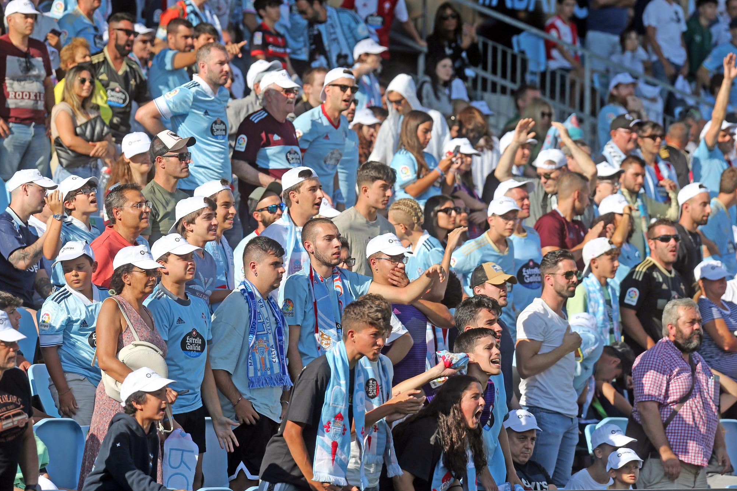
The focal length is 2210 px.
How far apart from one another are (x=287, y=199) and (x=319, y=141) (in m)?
3.53

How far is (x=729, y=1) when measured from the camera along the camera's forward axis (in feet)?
109

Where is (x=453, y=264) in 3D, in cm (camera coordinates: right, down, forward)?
(63, 14, 1645)

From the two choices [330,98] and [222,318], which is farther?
[330,98]

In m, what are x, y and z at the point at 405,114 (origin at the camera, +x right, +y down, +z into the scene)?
(0.34, -1.20, 20.23)

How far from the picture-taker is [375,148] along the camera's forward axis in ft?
67.5

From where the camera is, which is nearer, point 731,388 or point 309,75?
point 731,388

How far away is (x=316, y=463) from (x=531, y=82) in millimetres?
18526

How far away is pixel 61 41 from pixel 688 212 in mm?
6111

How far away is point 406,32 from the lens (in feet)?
92.6

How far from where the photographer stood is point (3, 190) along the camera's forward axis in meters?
16.9

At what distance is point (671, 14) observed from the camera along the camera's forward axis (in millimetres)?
31500

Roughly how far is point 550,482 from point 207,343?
2.97m

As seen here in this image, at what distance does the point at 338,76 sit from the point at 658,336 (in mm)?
3430

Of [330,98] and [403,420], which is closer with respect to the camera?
[403,420]

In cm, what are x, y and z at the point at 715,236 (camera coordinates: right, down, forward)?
(340, -9, 2169)

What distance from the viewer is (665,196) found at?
22719mm

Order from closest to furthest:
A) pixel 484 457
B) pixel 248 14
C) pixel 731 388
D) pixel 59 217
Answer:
pixel 484 457
pixel 59 217
pixel 731 388
pixel 248 14

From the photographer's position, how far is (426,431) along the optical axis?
38.0ft

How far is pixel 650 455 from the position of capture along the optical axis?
15.3 meters

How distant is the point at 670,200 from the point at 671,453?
7.99 m

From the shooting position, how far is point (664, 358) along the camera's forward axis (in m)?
15.3

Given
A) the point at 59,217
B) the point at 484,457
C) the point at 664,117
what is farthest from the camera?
the point at 664,117
